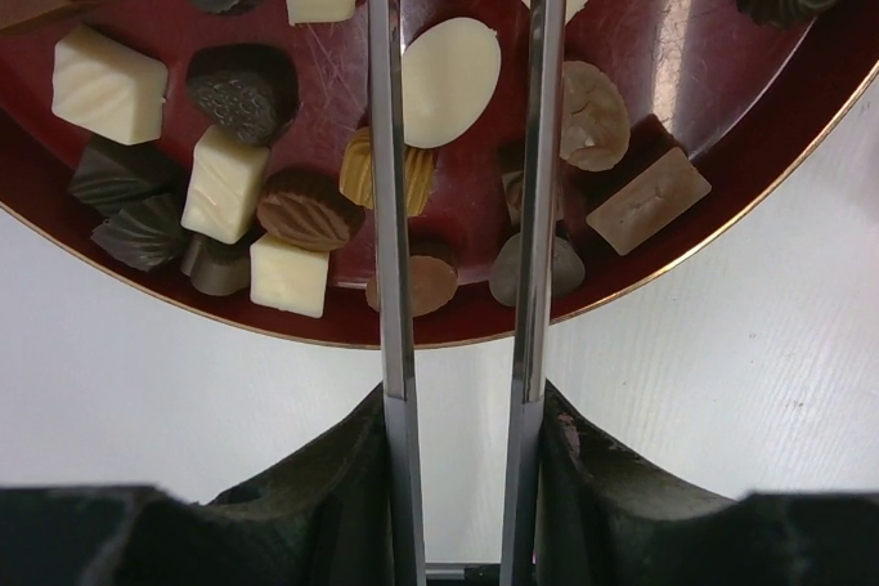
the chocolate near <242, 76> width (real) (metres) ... 0.03
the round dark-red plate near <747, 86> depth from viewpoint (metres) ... 0.17
